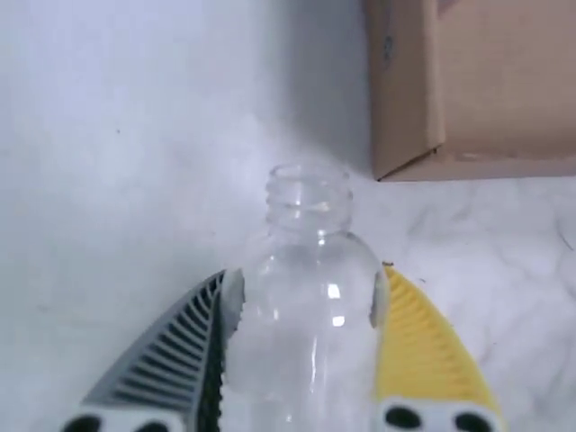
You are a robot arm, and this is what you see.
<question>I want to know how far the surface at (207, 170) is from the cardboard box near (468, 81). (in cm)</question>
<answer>11 cm.</answer>
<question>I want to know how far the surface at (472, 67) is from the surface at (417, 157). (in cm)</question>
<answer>8 cm.</answer>
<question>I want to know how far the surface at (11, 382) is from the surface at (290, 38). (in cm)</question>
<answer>16 cm.</answer>
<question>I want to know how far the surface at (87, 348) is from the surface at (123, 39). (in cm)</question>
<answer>12 cm.</answer>
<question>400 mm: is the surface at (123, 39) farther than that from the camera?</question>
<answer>No.</answer>
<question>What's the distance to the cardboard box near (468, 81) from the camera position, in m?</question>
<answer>0.17 m.</answer>
